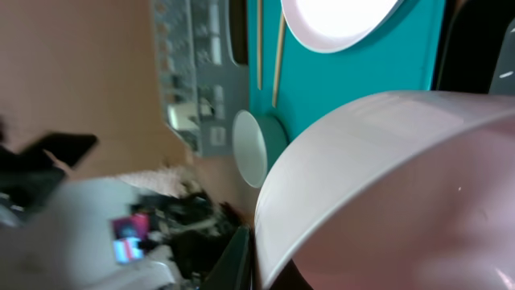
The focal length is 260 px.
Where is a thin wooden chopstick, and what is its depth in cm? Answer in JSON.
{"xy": [260, 22], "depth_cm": 41.8}
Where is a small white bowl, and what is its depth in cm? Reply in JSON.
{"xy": [251, 148], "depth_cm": 46.6}
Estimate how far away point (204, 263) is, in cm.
53.0
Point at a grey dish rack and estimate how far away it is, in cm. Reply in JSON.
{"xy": [201, 43], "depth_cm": 43.7}
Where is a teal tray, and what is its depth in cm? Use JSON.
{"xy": [387, 64], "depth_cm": 23.3}
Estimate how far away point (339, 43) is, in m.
0.265
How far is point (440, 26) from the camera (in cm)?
18.2
